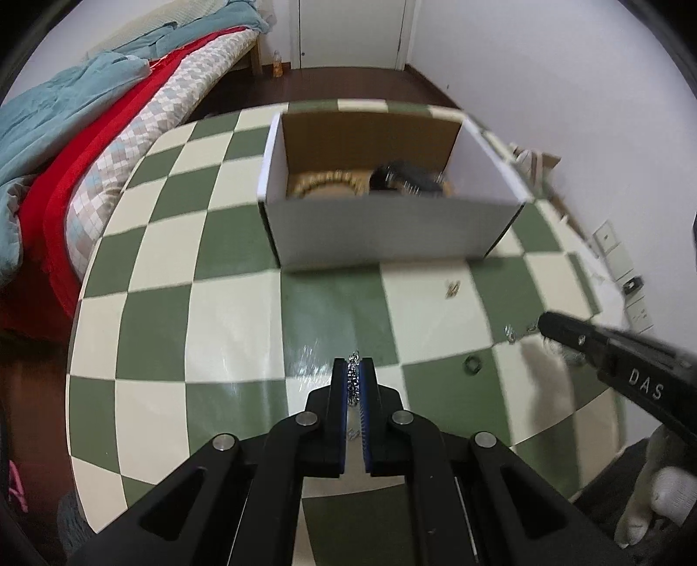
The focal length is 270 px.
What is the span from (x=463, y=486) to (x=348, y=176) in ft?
0.81

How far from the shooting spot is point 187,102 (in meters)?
0.43

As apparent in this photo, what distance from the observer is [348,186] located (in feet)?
0.78

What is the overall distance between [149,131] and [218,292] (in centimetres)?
44.3

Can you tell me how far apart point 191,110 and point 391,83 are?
1.59 metres

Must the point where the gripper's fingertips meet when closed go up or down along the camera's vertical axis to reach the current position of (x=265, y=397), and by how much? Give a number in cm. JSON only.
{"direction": "down", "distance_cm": 3.1}

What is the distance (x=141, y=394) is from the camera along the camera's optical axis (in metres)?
0.14

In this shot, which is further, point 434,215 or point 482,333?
point 482,333

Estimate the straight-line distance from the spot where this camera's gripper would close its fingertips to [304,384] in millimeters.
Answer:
48

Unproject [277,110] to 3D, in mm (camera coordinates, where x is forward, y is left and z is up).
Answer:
(317, 110, 275)

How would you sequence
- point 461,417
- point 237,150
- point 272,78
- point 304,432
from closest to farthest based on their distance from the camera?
point 304,432, point 461,417, point 237,150, point 272,78

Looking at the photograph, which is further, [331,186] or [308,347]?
[331,186]

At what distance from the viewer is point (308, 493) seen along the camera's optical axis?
130 mm

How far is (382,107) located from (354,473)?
447mm

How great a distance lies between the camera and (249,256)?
0.657ft

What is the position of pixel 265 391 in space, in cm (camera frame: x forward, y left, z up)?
(15.7, 5.5, -6.2)

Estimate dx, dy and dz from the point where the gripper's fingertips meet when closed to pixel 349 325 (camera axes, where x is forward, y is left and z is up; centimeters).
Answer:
(5.0, 0.1, 1.4)

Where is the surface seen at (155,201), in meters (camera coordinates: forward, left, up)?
(0.227, 0.220, 0.105)

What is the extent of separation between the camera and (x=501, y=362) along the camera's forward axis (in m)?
0.17

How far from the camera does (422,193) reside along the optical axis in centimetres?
17.5

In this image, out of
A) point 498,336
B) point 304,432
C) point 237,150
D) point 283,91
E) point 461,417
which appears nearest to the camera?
point 304,432

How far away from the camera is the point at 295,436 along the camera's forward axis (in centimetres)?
7.2

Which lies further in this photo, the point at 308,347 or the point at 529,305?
the point at 529,305

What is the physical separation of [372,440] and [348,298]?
124 mm

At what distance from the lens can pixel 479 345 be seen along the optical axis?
0.590 feet

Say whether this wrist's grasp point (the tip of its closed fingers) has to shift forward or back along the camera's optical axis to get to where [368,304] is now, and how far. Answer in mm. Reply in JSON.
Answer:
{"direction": "forward", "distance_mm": 58}

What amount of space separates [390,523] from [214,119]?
0.52 m
